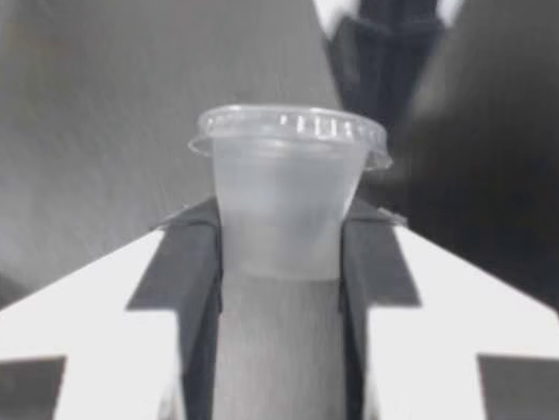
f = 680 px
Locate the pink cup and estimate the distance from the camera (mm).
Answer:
This image doesn't seem to have a pink cup in it.
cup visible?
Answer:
yes
